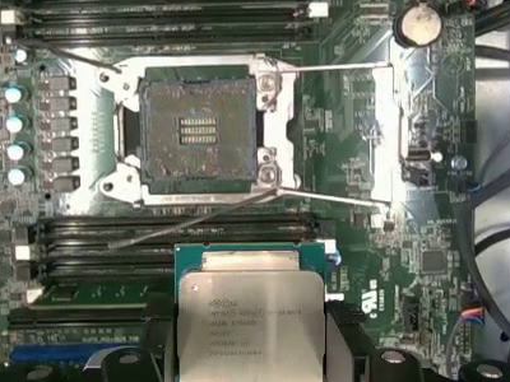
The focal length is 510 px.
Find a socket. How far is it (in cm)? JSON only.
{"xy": [200, 129], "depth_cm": 25.9}
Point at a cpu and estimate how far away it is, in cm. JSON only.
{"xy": [250, 341], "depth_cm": 14.3}
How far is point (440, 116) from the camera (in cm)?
26.3
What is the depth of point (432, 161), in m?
0.257
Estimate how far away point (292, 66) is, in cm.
26.0
